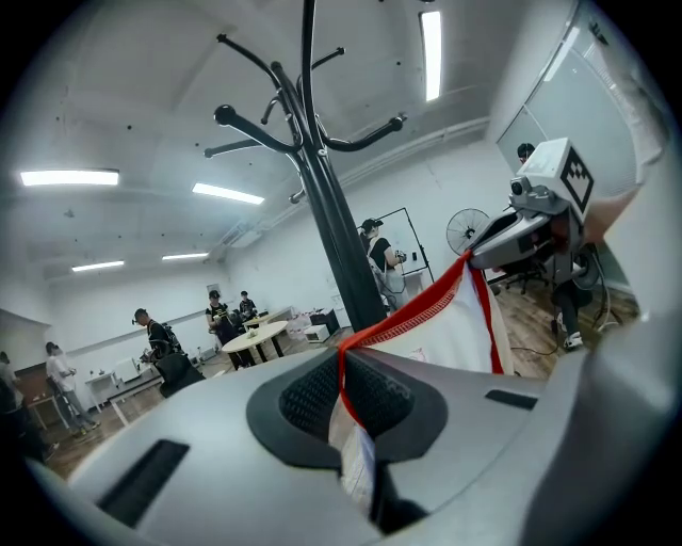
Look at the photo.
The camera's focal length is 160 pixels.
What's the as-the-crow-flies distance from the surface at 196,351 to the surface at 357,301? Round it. 5.8 m
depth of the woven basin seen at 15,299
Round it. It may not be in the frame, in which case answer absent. absent
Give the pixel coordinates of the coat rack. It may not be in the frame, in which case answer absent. 325,202
